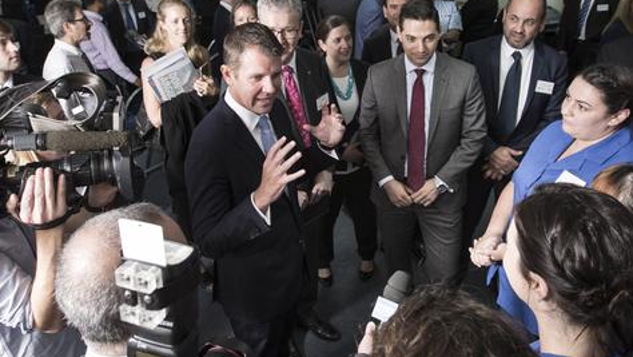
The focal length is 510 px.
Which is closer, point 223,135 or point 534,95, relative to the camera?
point 223,135

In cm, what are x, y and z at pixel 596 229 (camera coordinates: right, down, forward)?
(60, 11, 112)

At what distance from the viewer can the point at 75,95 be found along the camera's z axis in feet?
5.23

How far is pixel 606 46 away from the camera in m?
3.03

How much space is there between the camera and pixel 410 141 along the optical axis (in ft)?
8.34

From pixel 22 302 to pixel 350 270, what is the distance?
2309 millimetres

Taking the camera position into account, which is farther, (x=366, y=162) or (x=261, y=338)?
(x=366, y=162)

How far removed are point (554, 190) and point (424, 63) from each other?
1.35 metres

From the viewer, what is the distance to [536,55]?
278 cm

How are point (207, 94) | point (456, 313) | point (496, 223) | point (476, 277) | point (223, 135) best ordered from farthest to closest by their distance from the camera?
point (476, 277) → point (207, 94) → point (496, 223) → point (223, 135) → point (456, 313)

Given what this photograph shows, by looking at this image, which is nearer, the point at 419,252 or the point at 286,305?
the point at 286,305

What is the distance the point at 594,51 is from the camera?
5293 millimetres

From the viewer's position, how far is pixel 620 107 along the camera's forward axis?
6.36ft

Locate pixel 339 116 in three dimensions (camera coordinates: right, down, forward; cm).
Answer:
(10, -28, 234)

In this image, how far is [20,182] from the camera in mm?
1248

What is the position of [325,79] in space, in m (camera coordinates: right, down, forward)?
(0.04, -0.51, 2.70)

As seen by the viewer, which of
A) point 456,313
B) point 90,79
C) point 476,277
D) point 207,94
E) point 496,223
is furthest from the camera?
point 476,277

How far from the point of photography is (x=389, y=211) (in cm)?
275

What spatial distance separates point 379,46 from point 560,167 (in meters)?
2.10

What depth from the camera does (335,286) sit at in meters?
3.25

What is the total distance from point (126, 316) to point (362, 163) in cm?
224

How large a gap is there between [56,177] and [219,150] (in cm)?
63

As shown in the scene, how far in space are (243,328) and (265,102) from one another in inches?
35.9
